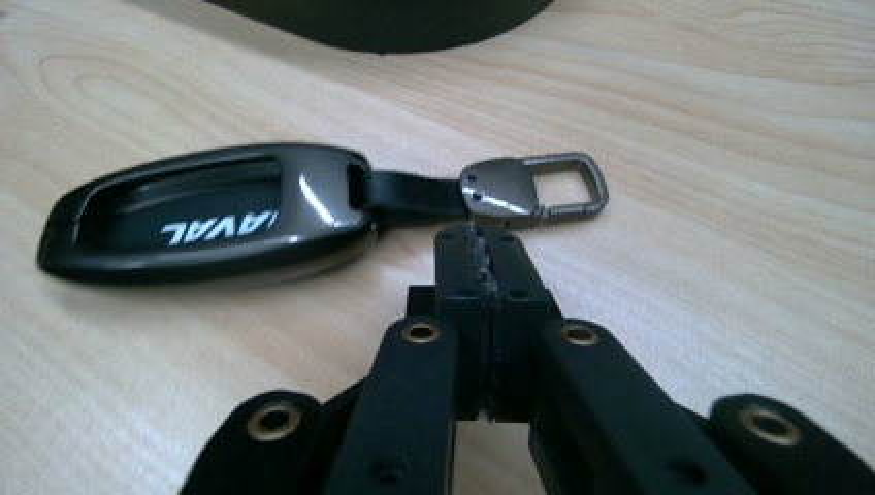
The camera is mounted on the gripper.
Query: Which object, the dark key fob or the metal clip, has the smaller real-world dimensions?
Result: metal clip
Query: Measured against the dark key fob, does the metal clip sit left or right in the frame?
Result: right
